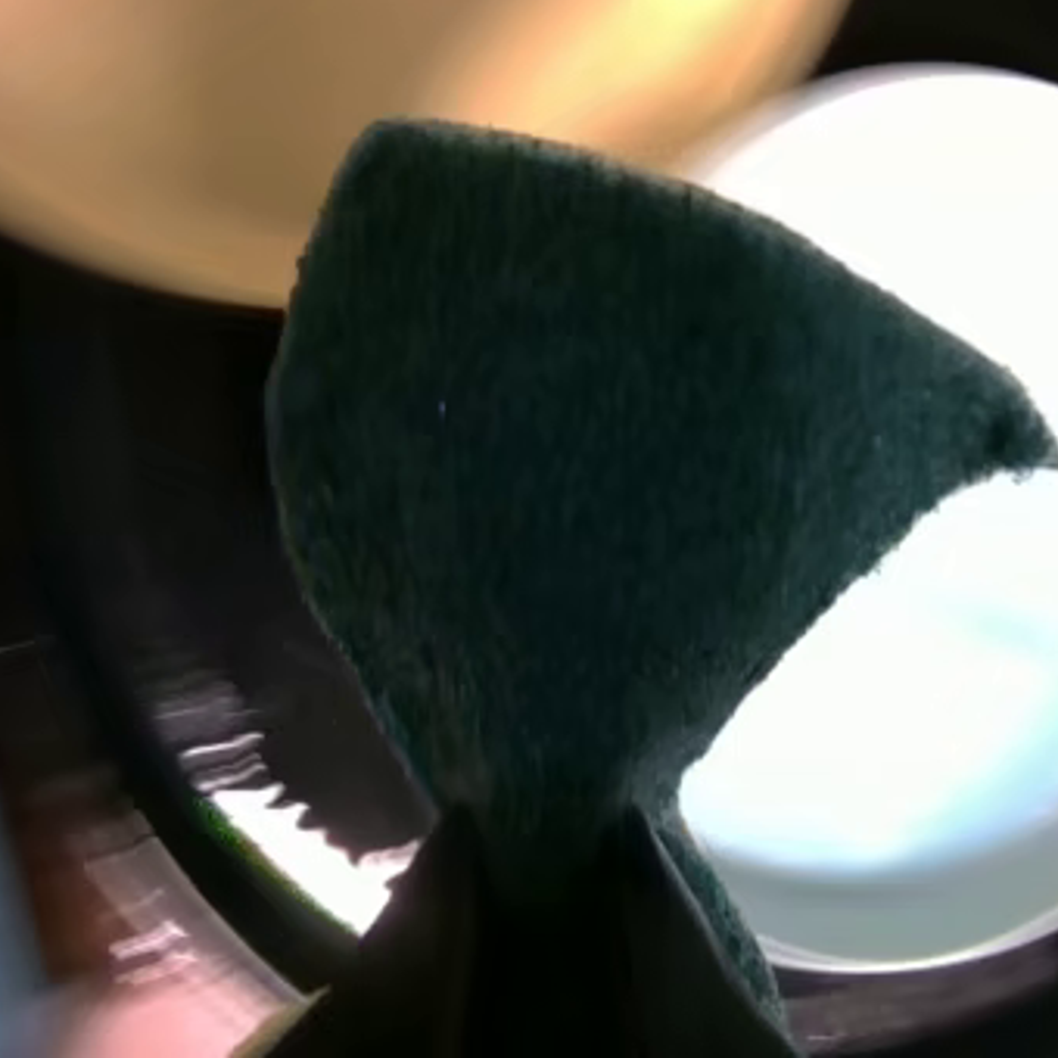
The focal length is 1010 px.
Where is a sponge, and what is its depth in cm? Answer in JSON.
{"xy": [627, 424], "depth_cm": 8.7}
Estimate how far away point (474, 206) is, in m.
0.089
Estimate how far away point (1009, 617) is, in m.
0.231
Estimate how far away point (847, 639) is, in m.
0.222
